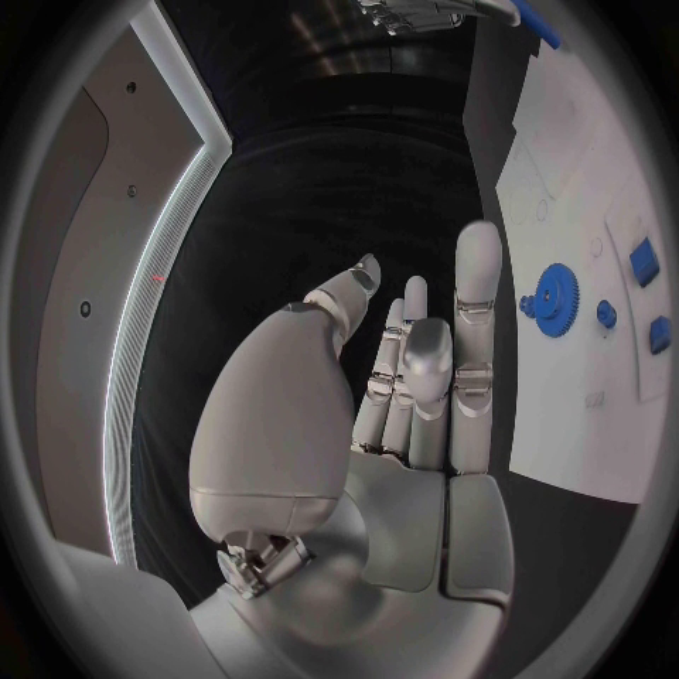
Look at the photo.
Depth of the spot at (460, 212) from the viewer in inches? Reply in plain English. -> 26 inches or so.
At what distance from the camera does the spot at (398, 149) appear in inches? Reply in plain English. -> The camera is 32 inches from the spot at (398, 149).
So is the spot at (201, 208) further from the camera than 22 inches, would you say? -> yes
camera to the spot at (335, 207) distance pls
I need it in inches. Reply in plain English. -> I'd say 31 inches.
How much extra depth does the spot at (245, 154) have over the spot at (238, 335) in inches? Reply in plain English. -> by 16 inches
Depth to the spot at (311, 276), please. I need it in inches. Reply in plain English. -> Estimated at 29 inches.
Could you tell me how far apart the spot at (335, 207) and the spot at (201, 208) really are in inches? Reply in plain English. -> My estimate is 47 inches.
